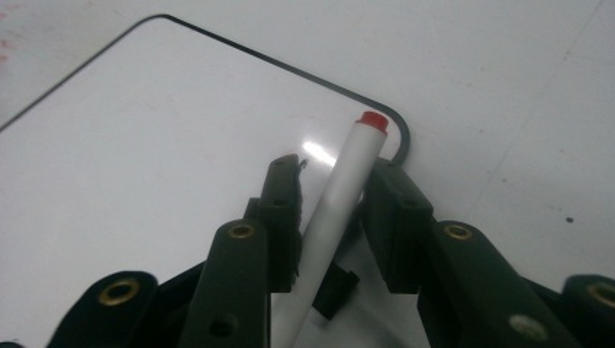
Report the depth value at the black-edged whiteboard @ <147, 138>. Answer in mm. 160
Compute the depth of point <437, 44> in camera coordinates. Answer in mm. 156
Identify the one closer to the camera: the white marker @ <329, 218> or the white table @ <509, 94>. white marker
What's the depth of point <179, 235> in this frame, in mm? 128
